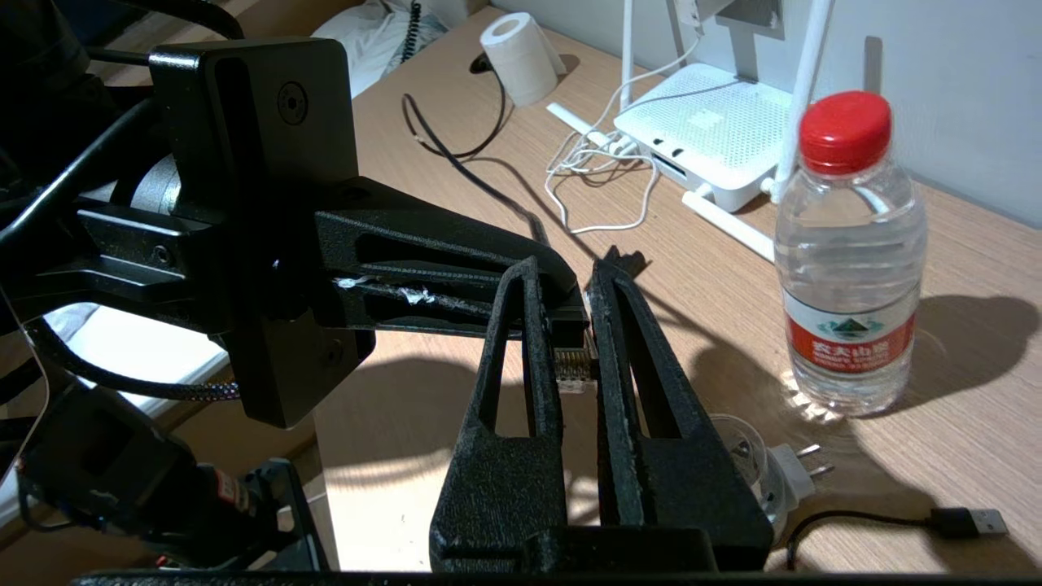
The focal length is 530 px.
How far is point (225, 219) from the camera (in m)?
0.149
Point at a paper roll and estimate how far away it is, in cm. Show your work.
Pixel: (517, 57)
Edge pixels: (496, 73), (550, 42)
Size in pixels = √((550 − 496)² + (73 − 42)²) = 62 px
True size ≈ 8.3 cm
Distance = focal length × true size / size in pixels = 530 × 8.3 / 62 = 71.0 cm
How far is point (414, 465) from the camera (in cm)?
43.2
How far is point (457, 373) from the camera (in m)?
0.473
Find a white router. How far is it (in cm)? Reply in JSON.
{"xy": [707, 135], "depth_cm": 50.0}
